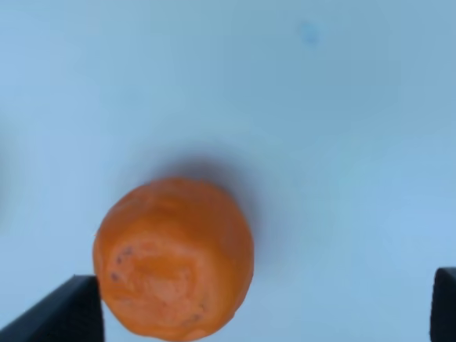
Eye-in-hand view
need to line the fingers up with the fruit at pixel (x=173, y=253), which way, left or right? left
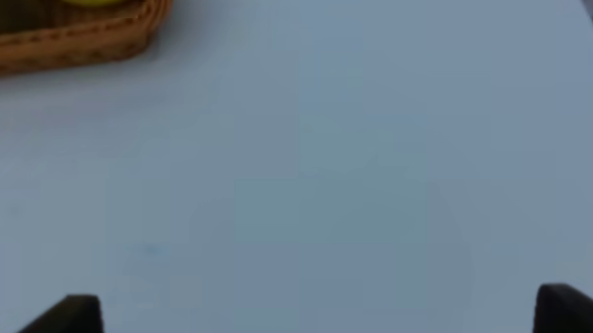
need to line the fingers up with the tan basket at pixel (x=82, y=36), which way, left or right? left
